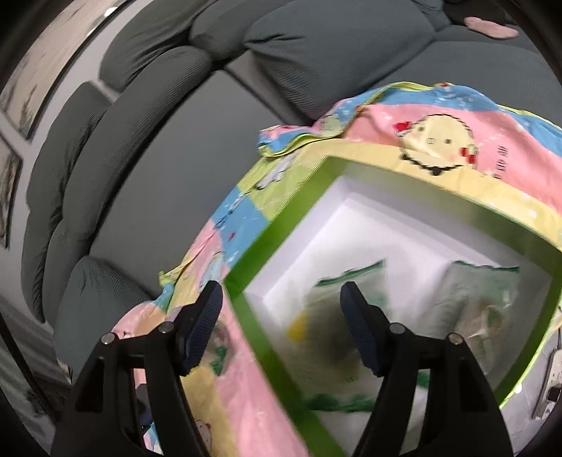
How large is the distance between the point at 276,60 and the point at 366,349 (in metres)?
0.541

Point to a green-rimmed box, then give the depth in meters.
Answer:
(281, 225), 0.244 meters

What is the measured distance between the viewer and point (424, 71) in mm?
328

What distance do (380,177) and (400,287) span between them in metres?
0.104

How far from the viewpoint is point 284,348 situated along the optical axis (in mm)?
184

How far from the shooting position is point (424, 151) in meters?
0.238

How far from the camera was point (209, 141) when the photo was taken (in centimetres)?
53.2

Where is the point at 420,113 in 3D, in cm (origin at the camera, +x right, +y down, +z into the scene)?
(22.3, -18.6, 25.6)

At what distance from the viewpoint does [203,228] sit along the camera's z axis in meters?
0.587

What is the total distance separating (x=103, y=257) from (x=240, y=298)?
0.626 meters

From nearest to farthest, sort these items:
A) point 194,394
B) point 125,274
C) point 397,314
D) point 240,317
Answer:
point 397,314
point 240,317
point 194,394
point 125,274

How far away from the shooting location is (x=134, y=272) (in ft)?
1.905

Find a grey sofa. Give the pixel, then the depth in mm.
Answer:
(168,158), 516 mm

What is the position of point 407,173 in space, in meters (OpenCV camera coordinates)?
(0.159, -0.070, 0.233)

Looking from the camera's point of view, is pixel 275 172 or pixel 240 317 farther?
pixel 275 172

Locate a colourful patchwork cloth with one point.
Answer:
(474, 116)

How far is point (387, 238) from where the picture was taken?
0.206 meters

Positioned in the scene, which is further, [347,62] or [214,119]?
[214,119]

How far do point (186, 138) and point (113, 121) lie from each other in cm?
23.9

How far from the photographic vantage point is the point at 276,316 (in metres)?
0.247
